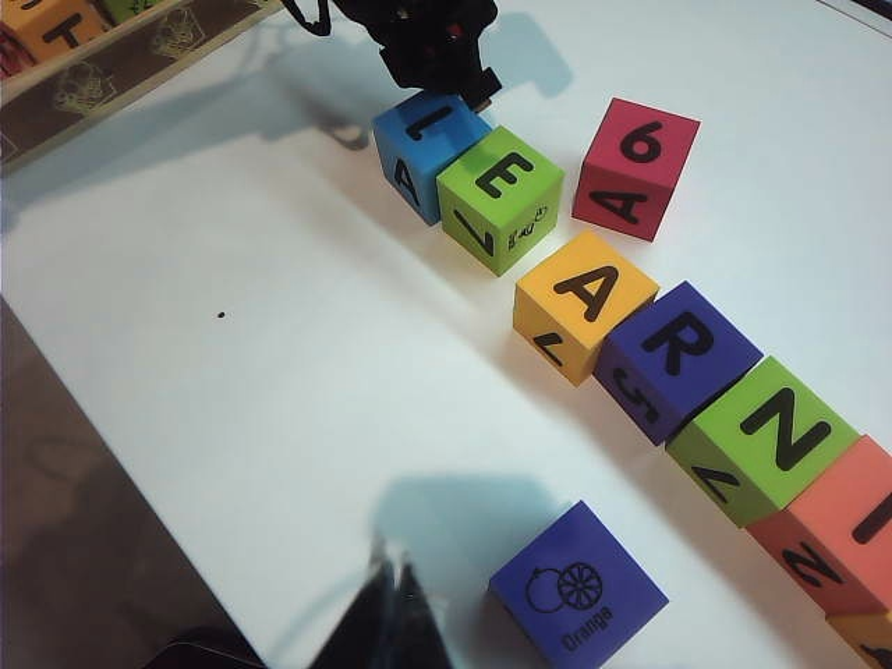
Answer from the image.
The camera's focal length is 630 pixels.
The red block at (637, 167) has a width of 2 inches.
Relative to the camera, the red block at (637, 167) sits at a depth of 13 inches.
